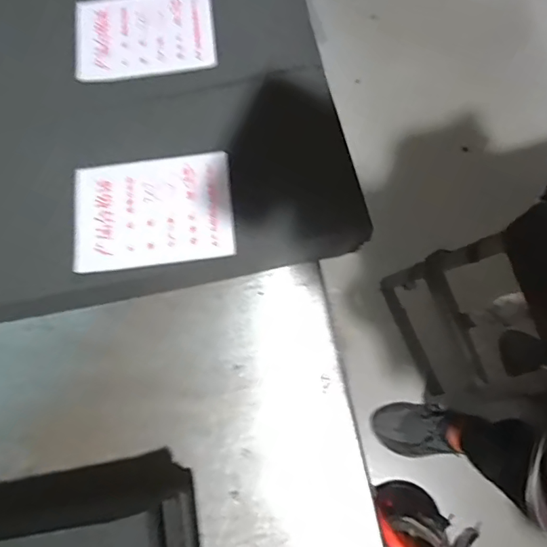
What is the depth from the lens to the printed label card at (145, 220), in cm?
33.5
